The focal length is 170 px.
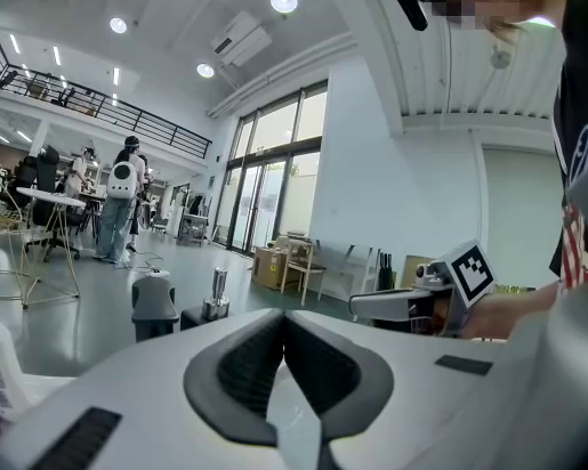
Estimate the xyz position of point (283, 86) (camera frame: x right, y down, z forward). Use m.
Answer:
(-0.213, -3.840, 3.512)

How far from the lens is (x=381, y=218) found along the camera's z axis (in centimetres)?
211.6

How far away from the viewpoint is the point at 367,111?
226.1cm

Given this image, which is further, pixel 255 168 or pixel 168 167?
pixel 168 167

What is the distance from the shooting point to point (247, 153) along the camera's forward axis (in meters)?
4.447

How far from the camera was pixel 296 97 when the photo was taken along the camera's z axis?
3653mm

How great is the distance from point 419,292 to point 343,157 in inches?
105.47

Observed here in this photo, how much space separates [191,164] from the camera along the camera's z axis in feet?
15.835

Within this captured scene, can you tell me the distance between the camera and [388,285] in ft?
6.183

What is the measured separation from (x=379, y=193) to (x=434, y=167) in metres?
0.797

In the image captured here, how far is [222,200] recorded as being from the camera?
16.212 ft

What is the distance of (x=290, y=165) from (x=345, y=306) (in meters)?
2.890

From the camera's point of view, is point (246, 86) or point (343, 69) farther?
point (246, 86)

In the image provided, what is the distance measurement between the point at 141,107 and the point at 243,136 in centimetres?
337.1

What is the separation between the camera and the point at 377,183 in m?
2.169

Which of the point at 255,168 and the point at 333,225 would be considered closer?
the point at 333,225

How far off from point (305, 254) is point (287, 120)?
342.6 centimetres

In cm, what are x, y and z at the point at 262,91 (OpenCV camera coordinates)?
(-85.2, -401.6, 383.8)

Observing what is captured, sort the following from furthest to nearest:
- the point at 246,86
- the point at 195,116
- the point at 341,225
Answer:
the point at 195,116 > the point at 246,86 > the point at 341,225

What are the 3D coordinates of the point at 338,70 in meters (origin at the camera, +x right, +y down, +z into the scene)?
(0.985, -3.359, 2.594)

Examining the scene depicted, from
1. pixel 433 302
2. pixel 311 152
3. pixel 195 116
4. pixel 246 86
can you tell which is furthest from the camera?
pixel 195 116

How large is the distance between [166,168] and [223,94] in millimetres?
3291

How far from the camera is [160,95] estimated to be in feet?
11.154
